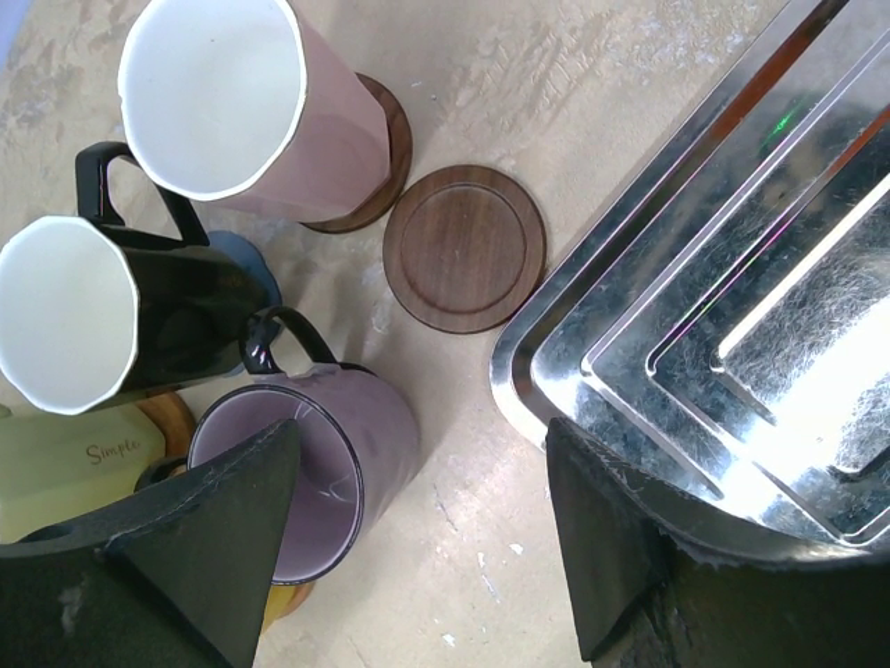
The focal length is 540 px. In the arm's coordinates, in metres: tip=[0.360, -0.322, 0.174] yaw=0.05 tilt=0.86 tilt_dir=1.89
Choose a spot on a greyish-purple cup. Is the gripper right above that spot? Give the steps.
Greyish-purple cup: at (359, 441)
Going straight down, the gripper lands at: (511, 382)
Gap right in the picture ≈ -0.052 m
Gap up in the picture ≈ -0.020 m
Picture right, in the arm's axes = (cos(yaw), sin(yaw)) = (cos(0.05), sin(0.05)) = (0.999, 0.050)
Picture up, in the arm's axes = (-sin(yaw), cos(yaw)) = (-0.050, 0.999)
Move = gap right × picture right + gap up × picture up = -0.052 × (0.999, 0.050) + (-0.020) × (-0.050, 0.999) = (-0.051, -0.023) m
Goal = tip + move = (0.360, -0.322) + (-0.051, -0.023) = (0.309, -0.345) m
Length of the move = √((-0.051)² + (-0.023)²) = 0.056 m
Lined up (within 0.02 m)? 0.056 ≥ 0.02, so no
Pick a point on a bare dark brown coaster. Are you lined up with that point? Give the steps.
Bare dark brown coaster: at (465, 242)
Going straight down, the gripper lands at: (511, 382)
Gap right in the picture ≈ -0.025 m
Gap up in the picture ≈ 0.074 m
Picture right, in the arm's axes = (cos(yaw), sin(yaw)) = (cos(0.05), sin(0.05)) = (0.999, 0.050)
Picture up, in the arm's axes = (-sin(yaw), cos(yaw)) = (-0.050, 0.999)
Move = gap right × picture right + gap up × picture up = -0.025 × (0.999, 0.050) + 0.074 × (-0.050, 0.999) = (-0.029, 0.073) m
Goal = tip + move = (0.360, -0.322) + (-0.029, 0.073) = (0.331, -0.249) m
Length of the move = √((-0.029)² + 0.073²) = 0.079 m
Lined up (within 0.02 m)? 0.079 ≥ 0.02, so no
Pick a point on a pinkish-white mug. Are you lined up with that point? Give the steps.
Pinkish-white mug: at (248, 117)
Going straight down, the gripper lands at: (511, 382)
Gap right in the picture ≈ -0.119 m
Gap up in the picture ≈ 0.129 m
Picture right, in the arm's axes = (cos(yaw), sin(yaw)) = (cos(0.05), sin(0.05)) = (0.999, 0.050)
Picture up, in the arm's axes = (-sin(yaw), cos(yaw)) = (-0.050, 0.999)
Move = gap right × picture right + gap up × picture up = -0.119 × (0.999, 0.050) + 0.129 × (-0.050, 0.999) = (-0.125, 0.123) m
Goal = tip + move = (0.360, -0.322) + (-0.125, 0.123) = (0.235, -0.199) m
Length of the move = √((-0.125)² + 0.123²) = 0.175 m
Lined up (within 0.02 m)? 0.175 ≥ 0.02, so no
